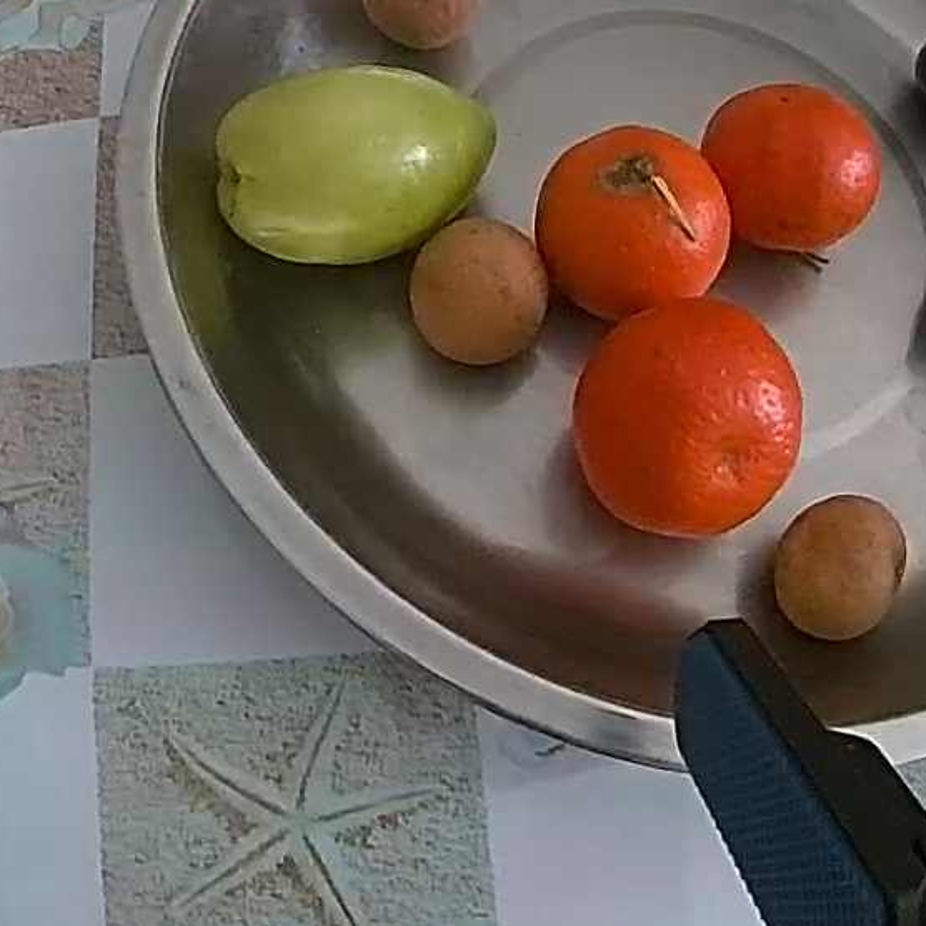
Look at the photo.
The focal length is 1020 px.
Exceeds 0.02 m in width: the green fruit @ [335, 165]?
yep
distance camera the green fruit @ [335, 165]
The distance from the camera to the green fruit @ [335, 165] is 0.180 m.
